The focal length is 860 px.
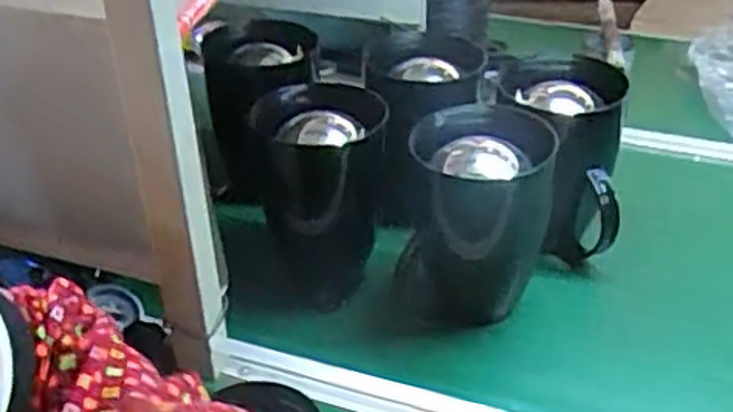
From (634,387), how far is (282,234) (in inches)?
14.71

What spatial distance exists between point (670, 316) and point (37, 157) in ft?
2.076

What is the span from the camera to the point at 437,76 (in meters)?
0.907

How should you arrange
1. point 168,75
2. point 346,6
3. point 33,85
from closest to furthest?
point 168,75 → point 33,85 → point 346,6

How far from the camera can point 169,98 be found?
0.635 metres

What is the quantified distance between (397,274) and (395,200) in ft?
0.255

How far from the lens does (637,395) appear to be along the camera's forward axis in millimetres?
757

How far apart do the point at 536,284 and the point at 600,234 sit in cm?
8.4

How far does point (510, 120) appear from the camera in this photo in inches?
32.03

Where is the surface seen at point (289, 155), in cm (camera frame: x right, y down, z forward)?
(-7.7, -5.0, 85.8)

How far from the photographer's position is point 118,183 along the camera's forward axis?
766 millimetres

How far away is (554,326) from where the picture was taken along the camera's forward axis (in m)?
0.841

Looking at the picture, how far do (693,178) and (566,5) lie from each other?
2.871 feet

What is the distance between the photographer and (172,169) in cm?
67.0

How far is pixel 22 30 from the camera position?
0.700 m

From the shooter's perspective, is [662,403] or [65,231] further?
[65,231]

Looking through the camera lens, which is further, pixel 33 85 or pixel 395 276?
pixel 395 276

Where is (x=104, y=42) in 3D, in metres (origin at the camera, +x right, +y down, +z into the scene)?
(-0.198, -0.124, 0.656)

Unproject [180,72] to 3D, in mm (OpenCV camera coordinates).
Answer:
(-136, -98, 631)

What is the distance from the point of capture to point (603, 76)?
33.63 inches

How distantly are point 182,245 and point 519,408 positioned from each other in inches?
12.61

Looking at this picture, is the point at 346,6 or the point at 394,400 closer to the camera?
the point at 394,400

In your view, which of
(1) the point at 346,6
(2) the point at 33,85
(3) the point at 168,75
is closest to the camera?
(3) the point at 168,75
